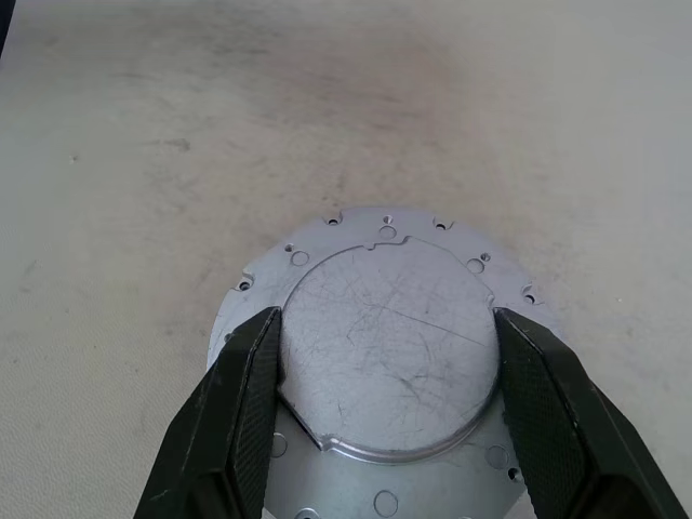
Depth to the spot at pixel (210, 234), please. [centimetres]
About 16.0 cm.
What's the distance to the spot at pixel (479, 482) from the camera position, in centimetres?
8.7 cm, roughly.
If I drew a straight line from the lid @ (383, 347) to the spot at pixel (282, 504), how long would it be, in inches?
They're about 1.6 in apart.
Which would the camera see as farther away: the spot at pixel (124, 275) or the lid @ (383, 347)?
The spot at pixel (124, 275) is more distant.
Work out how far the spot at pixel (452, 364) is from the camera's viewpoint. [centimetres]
9.8 cm from the camera.
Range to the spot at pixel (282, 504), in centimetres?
8.6 cm, roughly.
